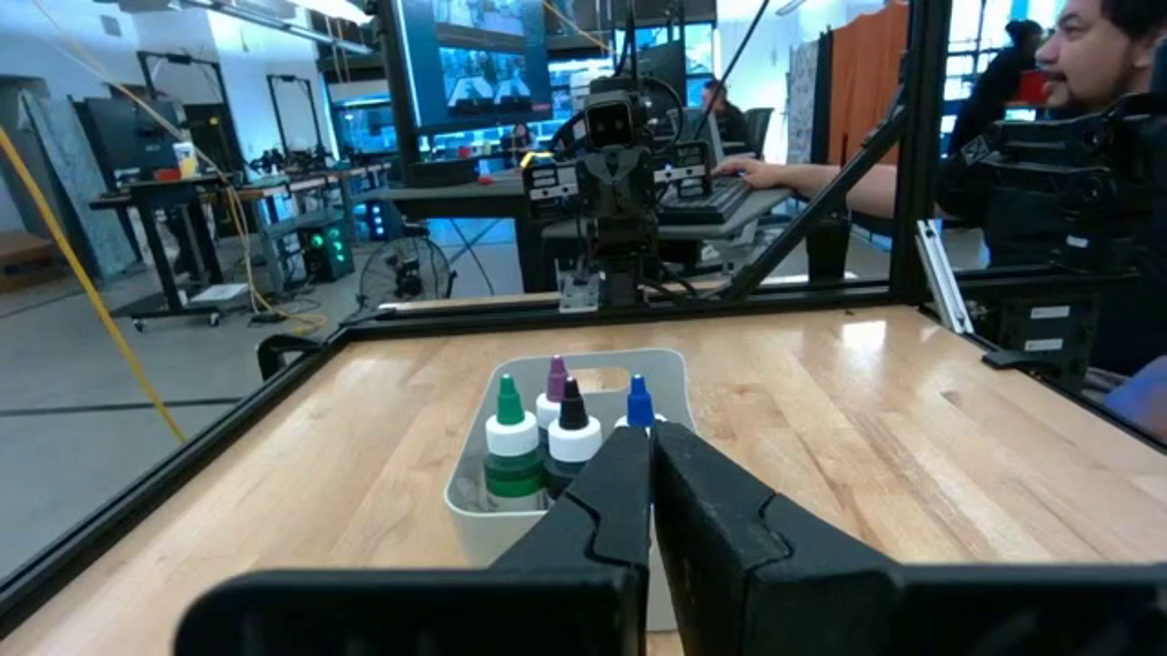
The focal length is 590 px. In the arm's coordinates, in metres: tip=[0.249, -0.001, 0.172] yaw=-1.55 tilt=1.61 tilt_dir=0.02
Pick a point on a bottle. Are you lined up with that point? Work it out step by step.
Bottle: pixel (516, 481)
Going straight down, the gripper lands: below the image
Gap right in the image ≈ -0.057 m
Gap up in the image ≈ 0.173 m
Image right, in the arm's axes = (cos(yaw), sin(yaw)) = (cos(-1.55), sin(-1.55)) = (0.021, -1.000)
Image up, in the arm's axes = (-sin(yaw), cos(yaw)) = (1.000, 0.021)
Move = gap right * image right + gap up * image up = -0.057 * (0.021, -1.000) + 0.173 * (1.000, 0.021) = (0.172, 0.061) m
New position = tip + move = (0.249, -0.001) + (0.172, 0.061) = (0.421, 0.060) m
Distance to move = sqrt(0.172^2 + 0.061^2) = 0.182 m
Lined up (within 0.02 m)? 0.182 >= 0.02, so no
